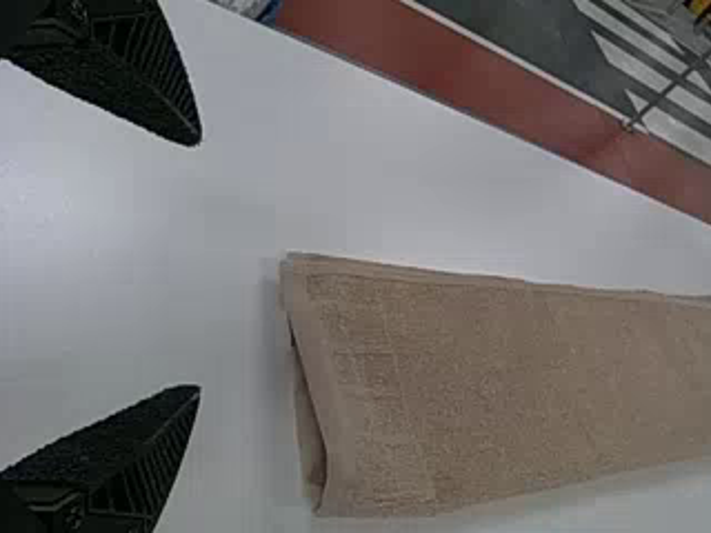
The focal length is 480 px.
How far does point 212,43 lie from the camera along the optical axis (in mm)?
421

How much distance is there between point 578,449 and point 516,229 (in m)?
0.215

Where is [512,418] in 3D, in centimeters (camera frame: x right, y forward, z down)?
(10.8, 32.2, 10.4)

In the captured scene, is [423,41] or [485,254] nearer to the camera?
[485,254]

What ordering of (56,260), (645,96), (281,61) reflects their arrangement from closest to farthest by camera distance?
(56,260) < (281,61) < (645,96)

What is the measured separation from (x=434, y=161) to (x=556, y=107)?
9.320 feet

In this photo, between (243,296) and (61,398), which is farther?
(243,296)

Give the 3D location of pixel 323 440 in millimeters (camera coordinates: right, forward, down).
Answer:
(-17, 268, 96)

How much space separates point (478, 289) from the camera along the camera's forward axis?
0.379 m

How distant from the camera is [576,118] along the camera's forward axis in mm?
2941

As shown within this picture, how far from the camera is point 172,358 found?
26.0 centimetres

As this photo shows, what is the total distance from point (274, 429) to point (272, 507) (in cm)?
3.8

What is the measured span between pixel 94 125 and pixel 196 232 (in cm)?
9.8

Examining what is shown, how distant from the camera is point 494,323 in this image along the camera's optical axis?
14.38 inches

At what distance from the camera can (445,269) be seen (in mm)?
390

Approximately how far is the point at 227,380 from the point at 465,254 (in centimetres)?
23.2

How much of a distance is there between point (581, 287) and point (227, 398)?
1.117 feet

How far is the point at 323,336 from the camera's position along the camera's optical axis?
297mm

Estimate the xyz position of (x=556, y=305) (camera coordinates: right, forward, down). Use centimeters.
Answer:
(17.7, 40.9, 3.4)

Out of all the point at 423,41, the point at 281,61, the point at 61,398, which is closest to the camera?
the point at 61,398

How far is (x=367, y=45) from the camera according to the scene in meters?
2.265

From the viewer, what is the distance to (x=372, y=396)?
288 mm

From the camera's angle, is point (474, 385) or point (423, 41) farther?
point (423, 41)
